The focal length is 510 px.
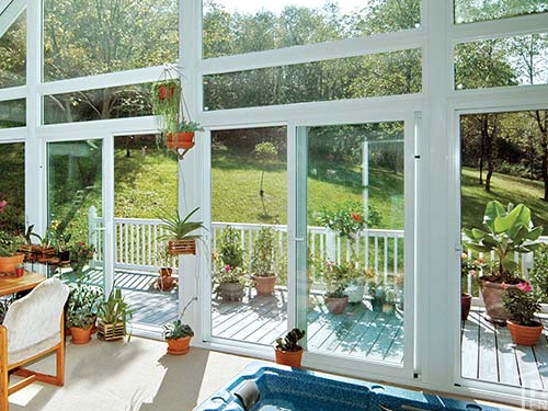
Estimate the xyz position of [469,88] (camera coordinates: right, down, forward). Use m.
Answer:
(1.31, -0.79, 3.60)

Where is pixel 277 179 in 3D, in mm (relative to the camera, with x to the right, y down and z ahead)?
(26, -215, 4234)

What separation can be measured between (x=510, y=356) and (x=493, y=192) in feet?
3.80

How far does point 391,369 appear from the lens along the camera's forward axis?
3851 millimetres

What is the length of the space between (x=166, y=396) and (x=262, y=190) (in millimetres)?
1798

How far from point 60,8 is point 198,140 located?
222 centimetres

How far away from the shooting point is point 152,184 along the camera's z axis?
519 cm

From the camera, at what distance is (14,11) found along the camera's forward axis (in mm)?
5283

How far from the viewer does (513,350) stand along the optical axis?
3.76 m

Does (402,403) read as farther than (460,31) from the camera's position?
No

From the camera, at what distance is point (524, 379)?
361 centimetres

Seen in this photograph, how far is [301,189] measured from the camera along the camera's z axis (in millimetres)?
4129

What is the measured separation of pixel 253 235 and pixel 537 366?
7.50 feet

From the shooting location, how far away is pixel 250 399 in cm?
310

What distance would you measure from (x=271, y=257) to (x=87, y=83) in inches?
97.7

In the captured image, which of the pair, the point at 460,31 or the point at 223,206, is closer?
the point at 460,31

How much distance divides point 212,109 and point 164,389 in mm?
2313

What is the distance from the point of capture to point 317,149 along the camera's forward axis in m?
4.07

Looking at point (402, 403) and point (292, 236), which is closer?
point (402, 403)

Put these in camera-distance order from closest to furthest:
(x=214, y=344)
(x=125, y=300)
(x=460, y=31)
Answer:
(x=460, y=31), (x=214, y=344), (x=125, y=300)

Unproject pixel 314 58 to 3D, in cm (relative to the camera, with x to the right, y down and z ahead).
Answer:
(30, -113, 402)

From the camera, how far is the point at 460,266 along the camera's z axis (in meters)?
3.67

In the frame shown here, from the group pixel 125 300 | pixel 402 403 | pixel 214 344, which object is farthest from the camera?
pixel 125 300
